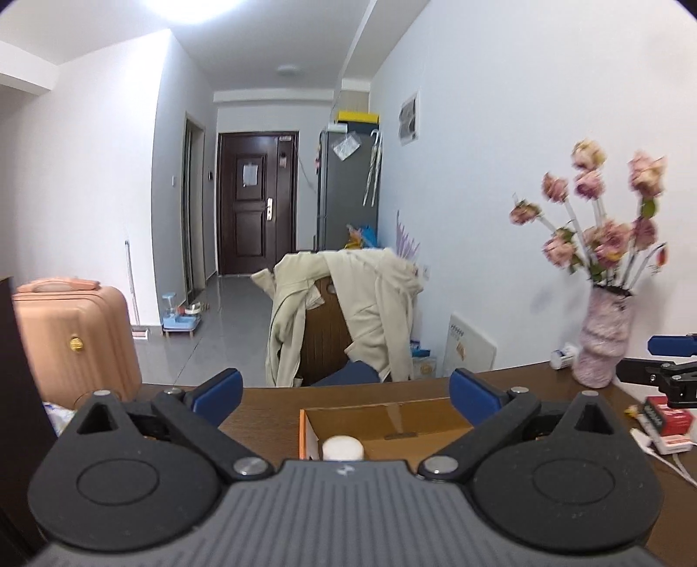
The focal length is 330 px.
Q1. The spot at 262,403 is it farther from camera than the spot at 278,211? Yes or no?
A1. no

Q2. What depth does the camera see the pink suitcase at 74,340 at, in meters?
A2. approximately 0.36 m

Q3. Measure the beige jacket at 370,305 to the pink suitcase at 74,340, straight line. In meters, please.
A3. approximately 0.94 m

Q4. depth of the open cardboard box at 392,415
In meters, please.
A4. approximately 0.50 m

